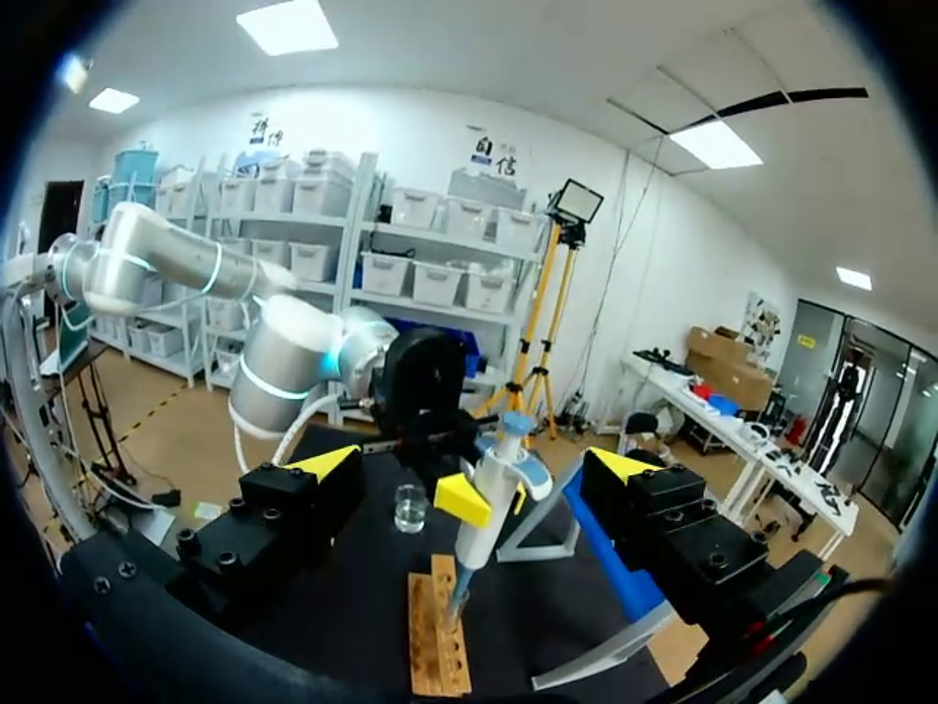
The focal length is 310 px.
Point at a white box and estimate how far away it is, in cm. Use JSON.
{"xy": [383, 270], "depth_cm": 170.9}
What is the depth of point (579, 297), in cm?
252.9
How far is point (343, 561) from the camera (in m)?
0.411
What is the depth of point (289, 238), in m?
2.002
